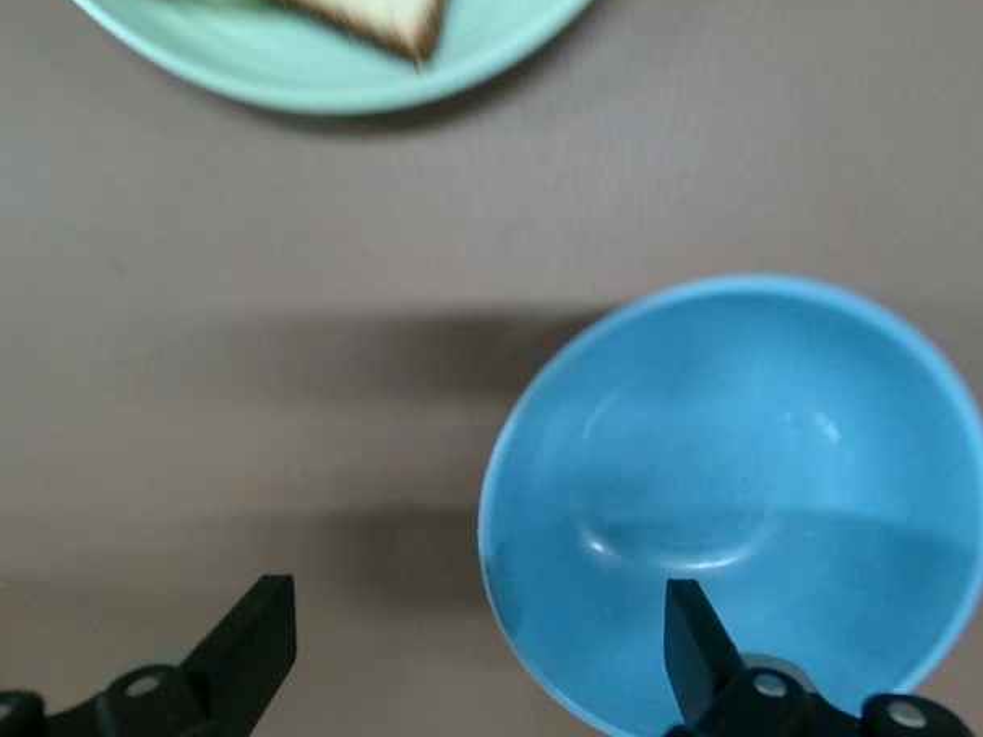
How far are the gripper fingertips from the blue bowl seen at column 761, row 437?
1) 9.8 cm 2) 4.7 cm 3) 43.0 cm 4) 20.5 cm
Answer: 1) 9.8 cm
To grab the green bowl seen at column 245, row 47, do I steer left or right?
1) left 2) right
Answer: 1) left
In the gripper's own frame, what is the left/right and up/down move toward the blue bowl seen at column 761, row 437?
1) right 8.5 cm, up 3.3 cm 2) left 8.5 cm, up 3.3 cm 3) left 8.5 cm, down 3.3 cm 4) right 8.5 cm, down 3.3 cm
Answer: 1) right 8.5 cm, up 3.3 cm
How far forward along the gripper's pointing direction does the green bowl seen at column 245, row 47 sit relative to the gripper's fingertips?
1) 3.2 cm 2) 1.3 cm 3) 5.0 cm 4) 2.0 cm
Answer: 1) 3.2 cm
